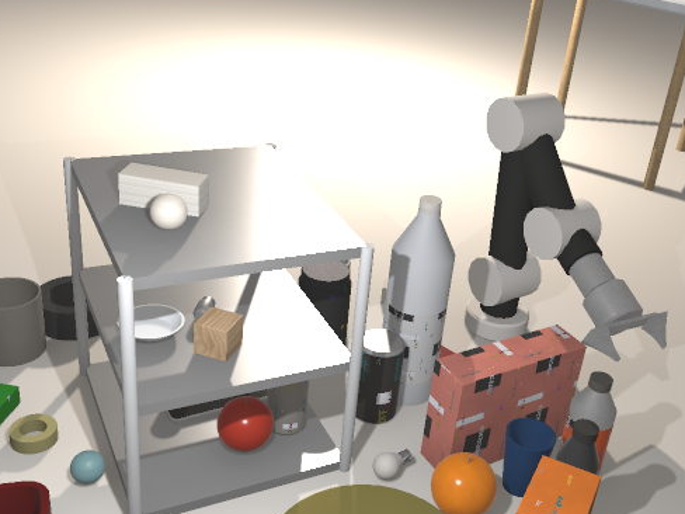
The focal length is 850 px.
**Question:** Between the surface at [129, 365] and the bulb at pixel [390, 464], how far is it?
A. 76.9 cm B. 36.7 cm C. 161.0 cm
**Answer:** B

**Question:** how far away is the bottle at pixel [420, 297] from the surface at [354, 503]
A. 54.6 cm B. 28.4 cm C. 7.7 cm D. 14.8 cm
**Answer:** B

**Question:** Straight-line distance, the ball at pixel [169, 211] to the surface at [305, 312]?
A. 49.7 cm B. 26.4 cm
**Answer:** B

